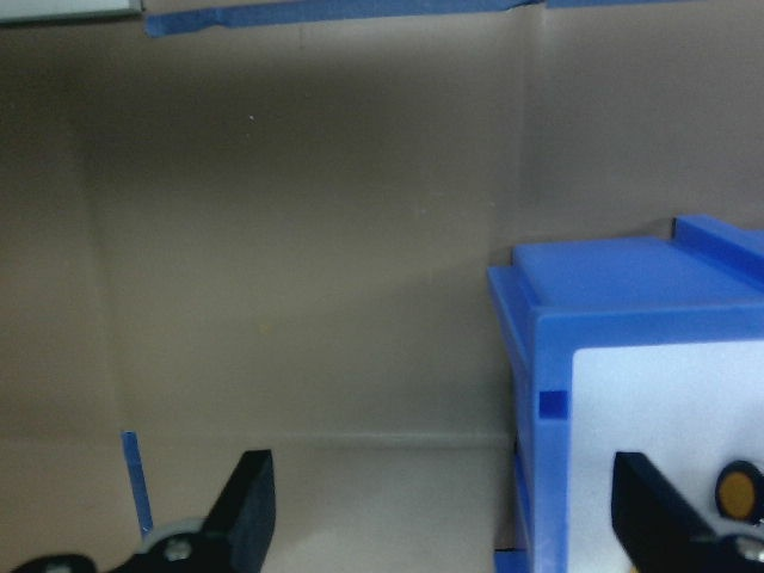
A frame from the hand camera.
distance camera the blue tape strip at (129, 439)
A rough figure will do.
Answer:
34 centimetres
